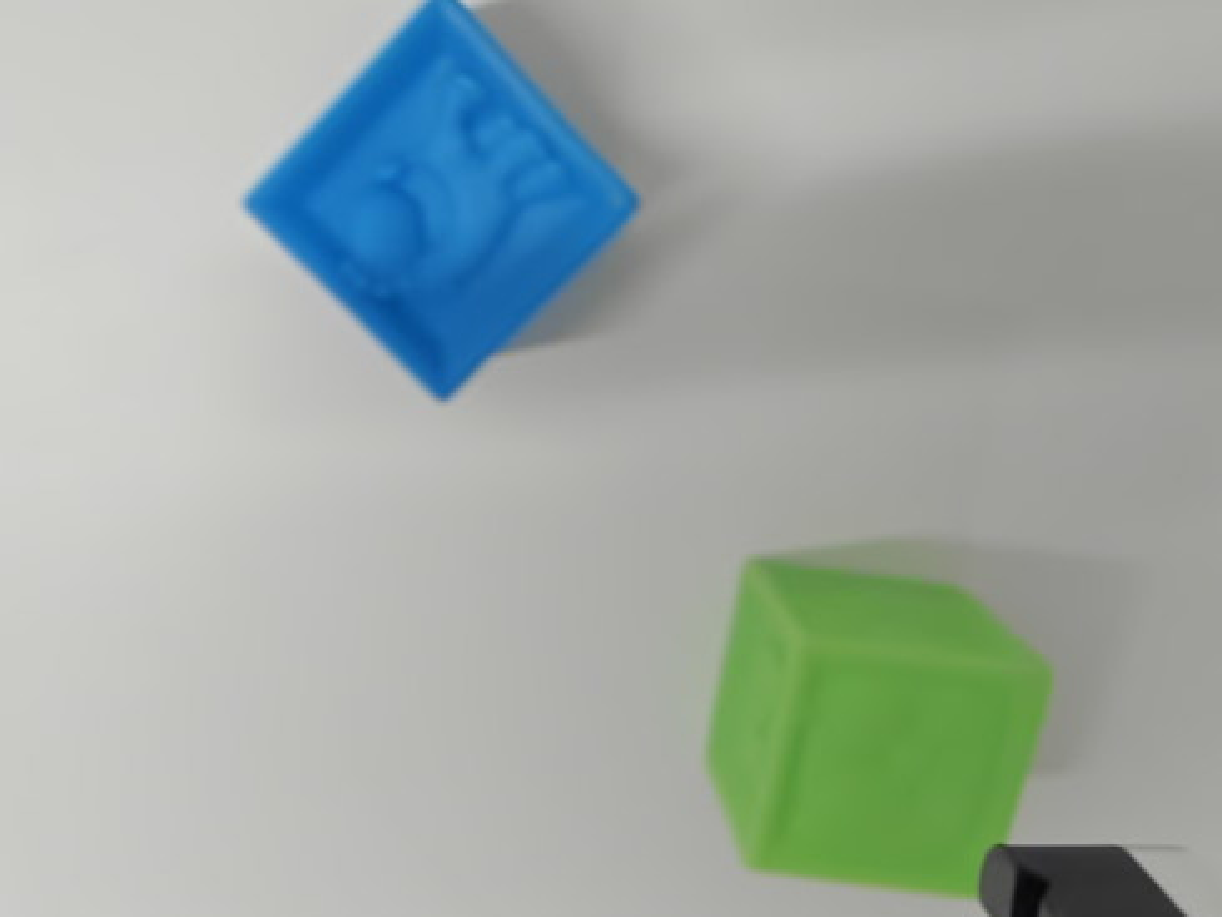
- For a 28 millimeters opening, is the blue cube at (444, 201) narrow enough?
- no
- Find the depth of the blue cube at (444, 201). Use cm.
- ~24.1 centimeters
